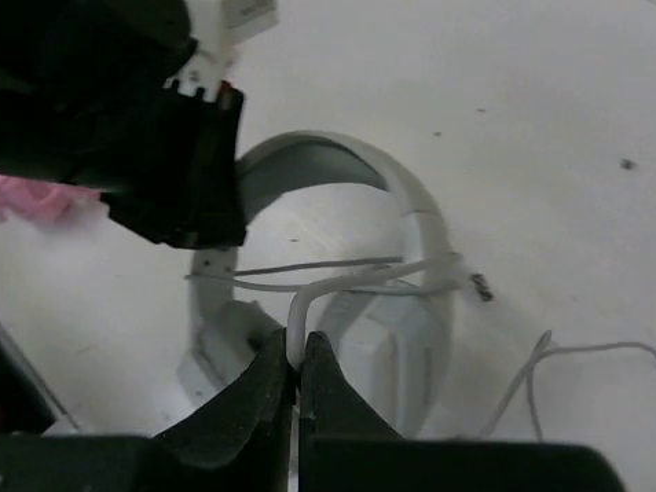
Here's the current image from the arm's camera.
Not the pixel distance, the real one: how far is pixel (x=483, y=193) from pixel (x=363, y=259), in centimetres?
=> About 12.9 cm apart.
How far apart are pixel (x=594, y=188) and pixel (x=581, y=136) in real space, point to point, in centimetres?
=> Around 5.2 cm.
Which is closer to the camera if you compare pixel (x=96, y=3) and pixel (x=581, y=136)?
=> It looks like pixel (x=96, y=3) is nearer.
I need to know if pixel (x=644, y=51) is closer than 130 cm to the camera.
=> Yes.
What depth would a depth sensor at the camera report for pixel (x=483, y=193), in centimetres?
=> Estimated at 51.4 cm.
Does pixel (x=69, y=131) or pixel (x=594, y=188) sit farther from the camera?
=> Looks like pixel (x=594, y=188).
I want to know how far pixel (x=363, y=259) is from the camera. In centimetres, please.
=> It's roughly 53.0 cm from the lens.
